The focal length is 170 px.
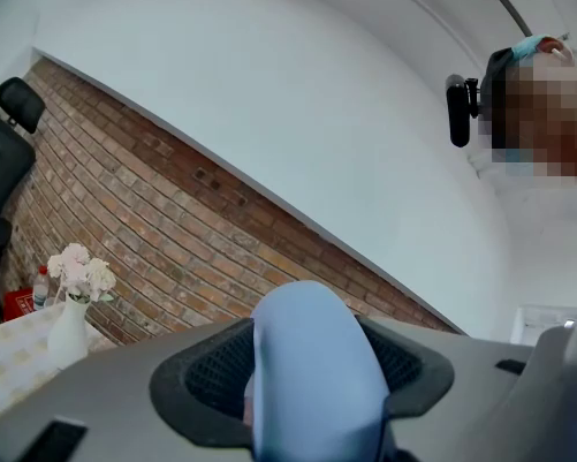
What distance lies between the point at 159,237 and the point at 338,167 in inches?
29.86

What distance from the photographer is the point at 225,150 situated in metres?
0.560

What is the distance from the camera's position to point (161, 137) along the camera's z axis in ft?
2.142

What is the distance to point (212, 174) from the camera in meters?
0.691

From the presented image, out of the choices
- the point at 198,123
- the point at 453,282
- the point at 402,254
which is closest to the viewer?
the point at 198,123

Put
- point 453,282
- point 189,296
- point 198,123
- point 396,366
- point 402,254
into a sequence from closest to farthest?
point 396,366 < point 198,123 < point 189,296 < point 402,254 < point 453,282

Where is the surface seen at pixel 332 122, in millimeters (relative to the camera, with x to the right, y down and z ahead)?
(180, -468, 664)

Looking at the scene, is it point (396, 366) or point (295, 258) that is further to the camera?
point (295, 258)

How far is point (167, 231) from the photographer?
0.625m

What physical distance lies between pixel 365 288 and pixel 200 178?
0.941 m

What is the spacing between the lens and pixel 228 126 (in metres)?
0.567

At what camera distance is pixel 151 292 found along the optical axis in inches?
22.87

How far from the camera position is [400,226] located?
707 mm

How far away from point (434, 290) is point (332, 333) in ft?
3.522

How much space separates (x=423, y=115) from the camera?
85.7cm

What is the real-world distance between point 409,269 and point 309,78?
3.369 ft

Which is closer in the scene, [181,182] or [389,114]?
[181,182]

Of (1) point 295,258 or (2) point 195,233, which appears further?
(1) point 295,258

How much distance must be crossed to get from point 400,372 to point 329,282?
74.8cm

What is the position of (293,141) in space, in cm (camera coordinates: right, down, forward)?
(1.3, -34.0, 61.7)

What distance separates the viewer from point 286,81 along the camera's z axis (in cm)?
63.7

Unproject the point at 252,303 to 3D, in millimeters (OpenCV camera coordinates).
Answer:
(-147, 293, 671)

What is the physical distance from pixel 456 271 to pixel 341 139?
3.596ft
